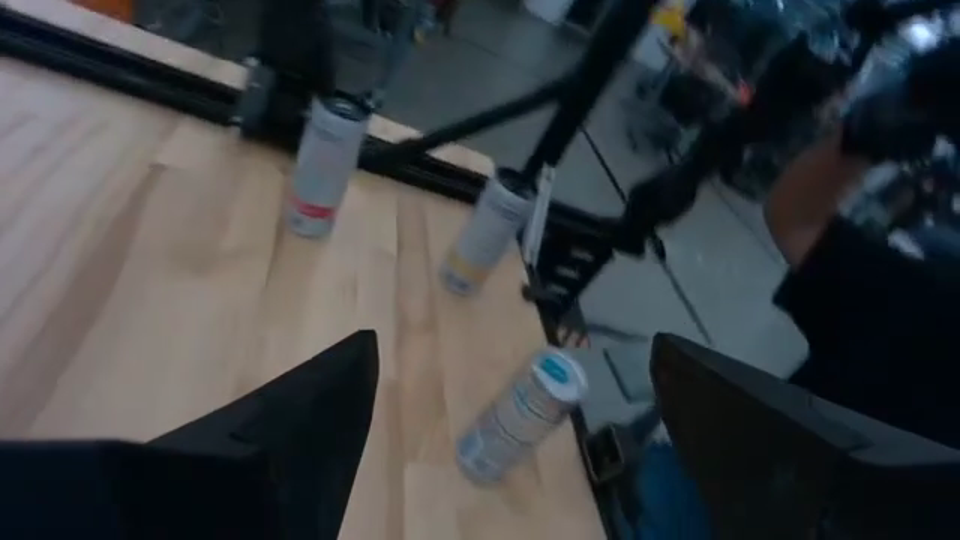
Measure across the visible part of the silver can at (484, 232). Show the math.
Actual span ≈ 5.5 cm
Endpoints: (466, 222), (508, 245)
Apparent span = √((508 - 466)² + (245 - 222)²) = 48 px
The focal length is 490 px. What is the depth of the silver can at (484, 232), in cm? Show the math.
Depth = focal length · actual span / apparent span = 490 · 5.5 / 48 = 56.1 cm
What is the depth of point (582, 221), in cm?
86.0
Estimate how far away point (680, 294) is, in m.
2.759
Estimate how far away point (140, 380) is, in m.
0.360
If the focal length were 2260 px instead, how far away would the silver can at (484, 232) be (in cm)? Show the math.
Depth = focal length · actual span / apparent span = 2260 · 5.5 / 48 = 259.0 cm
